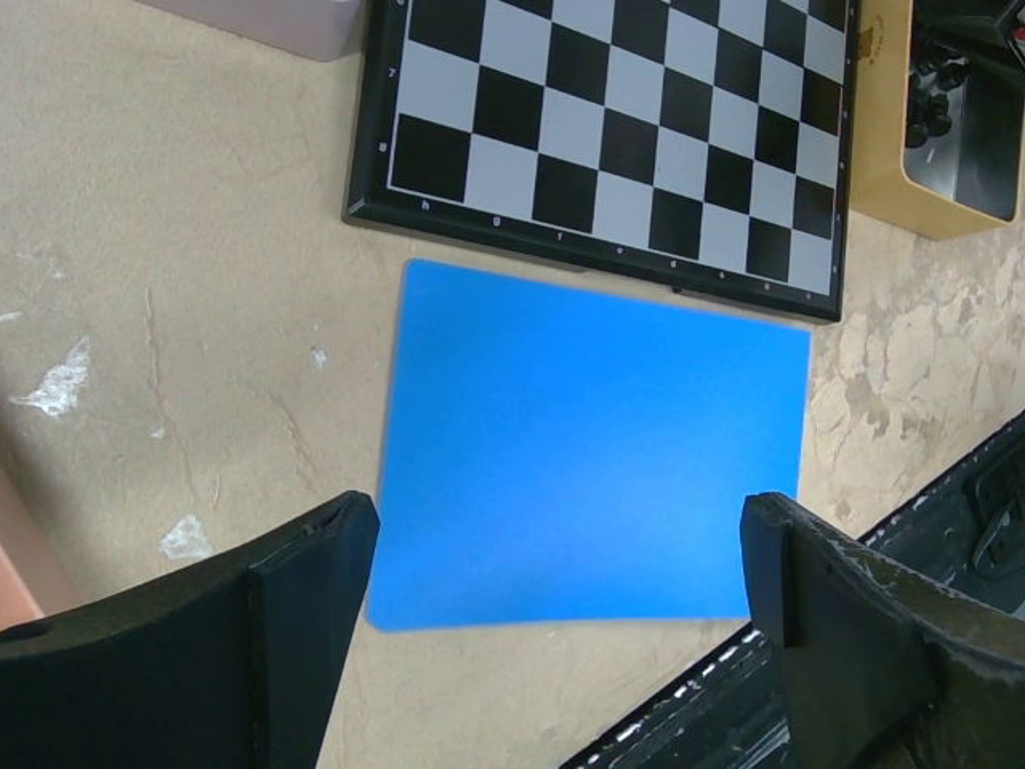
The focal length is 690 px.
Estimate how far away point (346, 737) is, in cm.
28.7
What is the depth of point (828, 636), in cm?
10.3
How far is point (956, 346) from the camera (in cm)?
48.9
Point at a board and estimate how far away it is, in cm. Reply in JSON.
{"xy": [604, 135], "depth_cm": 32.9}
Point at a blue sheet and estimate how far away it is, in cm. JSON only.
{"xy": [599, 412], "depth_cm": 33.9}
